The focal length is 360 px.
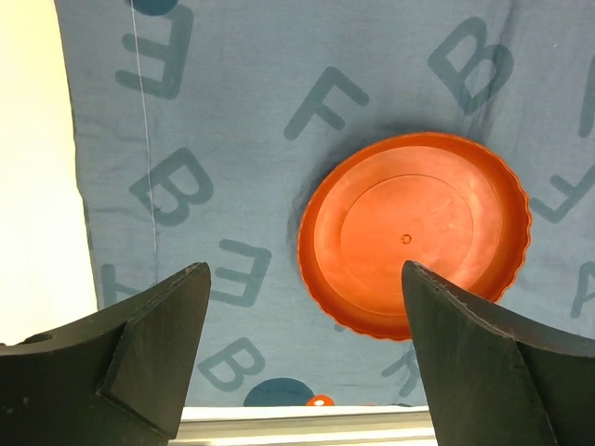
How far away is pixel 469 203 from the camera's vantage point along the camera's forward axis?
0.921 feet

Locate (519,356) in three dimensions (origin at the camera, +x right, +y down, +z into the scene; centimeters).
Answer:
(4.0, 2.4, 6.6)

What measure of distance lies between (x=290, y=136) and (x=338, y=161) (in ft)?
0.13

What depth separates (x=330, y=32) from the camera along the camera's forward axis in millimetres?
236

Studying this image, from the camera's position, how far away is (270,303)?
310 millimetres

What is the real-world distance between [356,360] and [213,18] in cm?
30.2

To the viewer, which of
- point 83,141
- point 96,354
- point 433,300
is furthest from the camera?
point 83,141

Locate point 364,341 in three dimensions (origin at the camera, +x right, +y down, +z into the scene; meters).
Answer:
(0.057, 0.108, 0.332)

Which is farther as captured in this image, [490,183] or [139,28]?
[490,183]

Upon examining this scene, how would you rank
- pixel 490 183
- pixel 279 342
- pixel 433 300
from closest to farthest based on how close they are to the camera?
pixel 433 300
pixel 490 183
pixel 279 342

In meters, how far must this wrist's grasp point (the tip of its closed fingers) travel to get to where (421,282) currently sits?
0.05

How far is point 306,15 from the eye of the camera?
0.23 metres

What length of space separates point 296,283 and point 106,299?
0.514 feet

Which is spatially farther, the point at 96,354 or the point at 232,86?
the point at 232,86

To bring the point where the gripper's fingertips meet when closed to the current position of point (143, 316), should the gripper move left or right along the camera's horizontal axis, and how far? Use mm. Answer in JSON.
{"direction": "left", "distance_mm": 41}

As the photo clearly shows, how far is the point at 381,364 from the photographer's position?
0.34 m

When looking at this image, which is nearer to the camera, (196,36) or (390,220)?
(196,36)

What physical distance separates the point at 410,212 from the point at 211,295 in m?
0.18

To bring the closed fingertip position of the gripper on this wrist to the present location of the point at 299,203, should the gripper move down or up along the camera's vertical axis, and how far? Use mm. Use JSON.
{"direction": "up", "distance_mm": 35}

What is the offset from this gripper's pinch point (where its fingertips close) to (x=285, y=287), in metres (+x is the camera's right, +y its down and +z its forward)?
(-0.015, 0.035, 0.156)

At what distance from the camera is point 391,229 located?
288 millimetres

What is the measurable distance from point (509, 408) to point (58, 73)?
0.954ft

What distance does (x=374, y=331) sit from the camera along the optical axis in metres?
0.31

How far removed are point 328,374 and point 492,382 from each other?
0.29 meters

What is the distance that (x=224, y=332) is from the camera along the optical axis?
318 millimetres

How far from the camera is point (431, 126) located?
0.861 ft

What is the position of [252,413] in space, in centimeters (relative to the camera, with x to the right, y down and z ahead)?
(-5.0, 18.9, 35.9)
